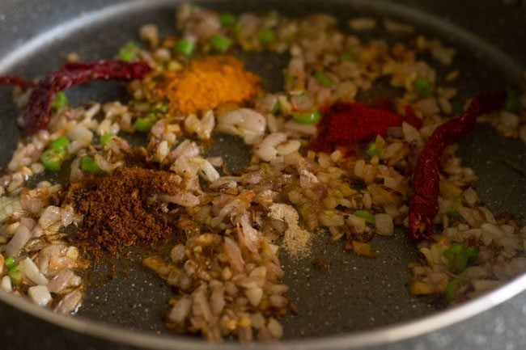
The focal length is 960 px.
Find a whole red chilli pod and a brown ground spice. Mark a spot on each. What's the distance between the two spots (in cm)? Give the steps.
Whole red chilli pod: at (433, 161), depth ~ 37.9 cm
Brown ground spice: at (125, 208), depth ~ 36.7 cm
Gap in the image plane ~ 12.1 cm
Depth gap = 37.9 - 36.7 = 1.2 cm
Total distance = sqrt(gap in the image plane**2 + depth gap**2) = sqrt(12.1**2 + 1.2**2) = 12.2 cm
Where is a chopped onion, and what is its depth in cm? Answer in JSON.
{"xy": [18, 241], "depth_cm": 36.4}
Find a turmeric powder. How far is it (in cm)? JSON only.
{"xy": [209, 85], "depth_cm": 41.4}
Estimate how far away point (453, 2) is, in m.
0.46
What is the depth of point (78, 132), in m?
0.40
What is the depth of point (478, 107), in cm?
40.8
